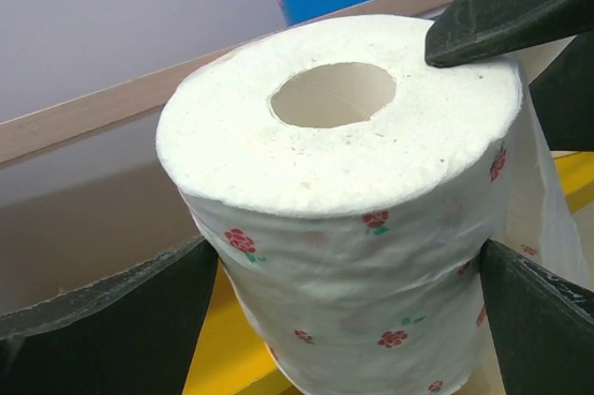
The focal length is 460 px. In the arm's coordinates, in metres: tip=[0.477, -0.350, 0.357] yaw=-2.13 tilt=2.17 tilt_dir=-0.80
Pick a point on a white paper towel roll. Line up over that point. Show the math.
White paper towel roll: at (344, 153)
Going straight down, the gripper lands at: (345, 248)
Offset right in the picture ≈ 0.013 m
Offset up in the picture ≈ -0.033 m (measured parallel to the ground, though from here the point appears above the landing spot)
Picture right, in the arm's axes = (cos(yaw), sin(yaw)) = (cos(-2.13), sin(-2.13)) = (-0.531, -0.848)
Picture up, in the arm's axes = (-sin(yaw), cos(yaw)) = (0.848, -0.531)
Move = offset right · picture right + offset up · picture up = 0.013 · (-0.531, -0.848) + (-0.033) · (0.848, -0.531) = (-0.035, 0.006) m
Target = tip + move = (0.477, -0.350) + (-0.035, 0.006) = (0.442, -0.344) m
Distance to move = √((-0.035)² + 0.006²) = 0.036 m
Lined up already (within 0.02 m)? 0.036 ≥ 0.02, so no
